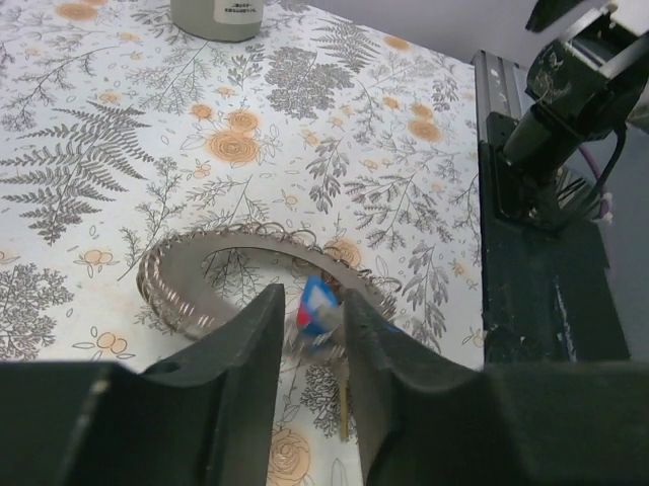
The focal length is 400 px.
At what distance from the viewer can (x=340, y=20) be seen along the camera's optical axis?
1.917ft

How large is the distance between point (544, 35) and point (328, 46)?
1.154ft

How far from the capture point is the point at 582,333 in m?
0.311

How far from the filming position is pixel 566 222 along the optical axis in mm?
396

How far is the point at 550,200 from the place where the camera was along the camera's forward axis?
16.11 inches

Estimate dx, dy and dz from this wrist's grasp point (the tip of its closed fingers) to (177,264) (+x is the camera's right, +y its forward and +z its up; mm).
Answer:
(-81, 87, 7)

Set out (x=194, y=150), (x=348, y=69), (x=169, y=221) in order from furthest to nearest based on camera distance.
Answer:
(x=348, y=69)
(x=194, y=150)
(x=169, y=221)

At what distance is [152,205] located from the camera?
290 mm

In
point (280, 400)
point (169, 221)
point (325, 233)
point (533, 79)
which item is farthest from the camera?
point (533, 79)

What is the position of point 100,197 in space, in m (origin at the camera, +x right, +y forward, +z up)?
(-0.155, 0.283, 0.035)

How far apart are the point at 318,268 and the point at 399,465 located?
22.0cm

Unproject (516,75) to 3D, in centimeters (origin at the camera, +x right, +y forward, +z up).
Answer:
(31.2, 61.4, 26.7)

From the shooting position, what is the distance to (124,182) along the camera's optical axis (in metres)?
0.297

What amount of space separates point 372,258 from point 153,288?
0.161 metres

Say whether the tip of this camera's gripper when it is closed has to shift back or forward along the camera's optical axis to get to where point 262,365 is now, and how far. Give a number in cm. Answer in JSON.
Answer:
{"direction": "back", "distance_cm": 5.9}

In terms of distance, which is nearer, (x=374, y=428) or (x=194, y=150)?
(x=374, y=428)

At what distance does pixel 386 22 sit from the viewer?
0.613 metres

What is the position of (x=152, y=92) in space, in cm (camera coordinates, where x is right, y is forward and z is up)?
(-15.5, 37.3, 14.6)

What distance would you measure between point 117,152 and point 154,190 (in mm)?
52

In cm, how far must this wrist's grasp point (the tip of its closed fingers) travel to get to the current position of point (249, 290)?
12.4

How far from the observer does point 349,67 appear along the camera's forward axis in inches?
19.68

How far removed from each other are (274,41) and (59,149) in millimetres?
303

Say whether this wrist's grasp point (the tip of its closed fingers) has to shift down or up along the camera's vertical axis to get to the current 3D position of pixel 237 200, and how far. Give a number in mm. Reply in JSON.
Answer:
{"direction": "up", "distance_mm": 54}

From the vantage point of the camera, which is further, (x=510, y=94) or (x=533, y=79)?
(x=510, y=94)

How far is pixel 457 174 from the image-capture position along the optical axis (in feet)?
1.337

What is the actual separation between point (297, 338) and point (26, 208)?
202 millimetres

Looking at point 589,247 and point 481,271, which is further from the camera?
point 589,247
